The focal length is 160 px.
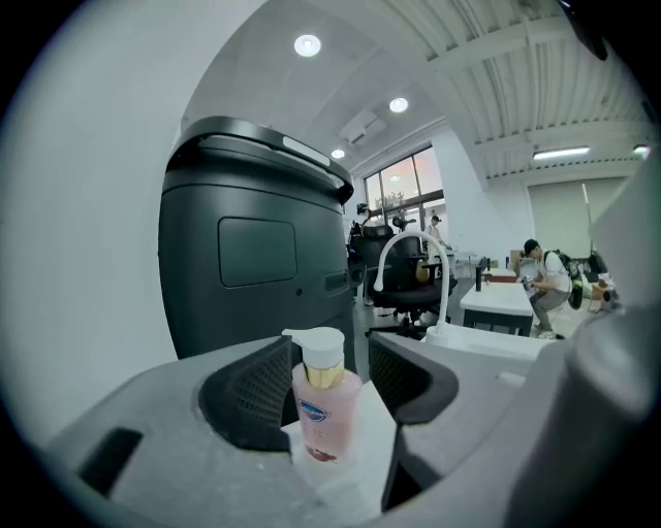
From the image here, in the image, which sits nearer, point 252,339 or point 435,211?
point 252,339

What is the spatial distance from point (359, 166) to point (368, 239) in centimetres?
557.7

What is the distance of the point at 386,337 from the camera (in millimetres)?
99

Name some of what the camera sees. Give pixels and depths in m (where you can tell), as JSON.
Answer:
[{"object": "pink soap bottle", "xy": [324, 419]}, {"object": "tall dark grey bin", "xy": [258, 258], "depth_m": 0.279}]

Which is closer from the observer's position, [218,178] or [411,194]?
[218,178]

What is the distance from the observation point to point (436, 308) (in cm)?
151.6

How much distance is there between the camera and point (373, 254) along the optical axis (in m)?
1.514

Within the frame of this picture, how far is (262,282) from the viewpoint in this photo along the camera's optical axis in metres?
0.283

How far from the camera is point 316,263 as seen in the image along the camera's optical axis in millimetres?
387

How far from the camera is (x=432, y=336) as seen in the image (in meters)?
0.302

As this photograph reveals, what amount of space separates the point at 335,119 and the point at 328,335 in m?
5.454

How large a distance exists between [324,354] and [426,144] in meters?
6.284

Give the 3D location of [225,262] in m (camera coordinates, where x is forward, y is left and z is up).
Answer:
(0.238, 0.181, -0.005)

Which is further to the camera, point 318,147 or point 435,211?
point 318,147

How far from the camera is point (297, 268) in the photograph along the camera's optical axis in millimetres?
342

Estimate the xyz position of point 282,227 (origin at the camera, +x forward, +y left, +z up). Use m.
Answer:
(0.317, 0.102, 0.069)

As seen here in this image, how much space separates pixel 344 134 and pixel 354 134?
0.336 m

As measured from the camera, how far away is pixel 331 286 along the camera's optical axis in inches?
16.81
